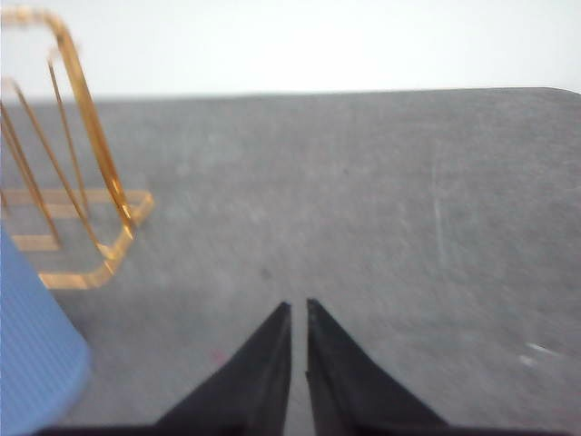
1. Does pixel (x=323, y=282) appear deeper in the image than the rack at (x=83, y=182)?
no
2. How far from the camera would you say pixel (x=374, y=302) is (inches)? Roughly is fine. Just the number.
11
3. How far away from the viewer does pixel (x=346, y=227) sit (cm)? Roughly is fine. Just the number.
36
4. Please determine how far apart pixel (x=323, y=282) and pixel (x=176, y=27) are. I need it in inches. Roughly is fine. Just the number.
21
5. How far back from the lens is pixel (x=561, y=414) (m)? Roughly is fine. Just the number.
0.21
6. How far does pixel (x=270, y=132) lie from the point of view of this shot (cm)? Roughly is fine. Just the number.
56
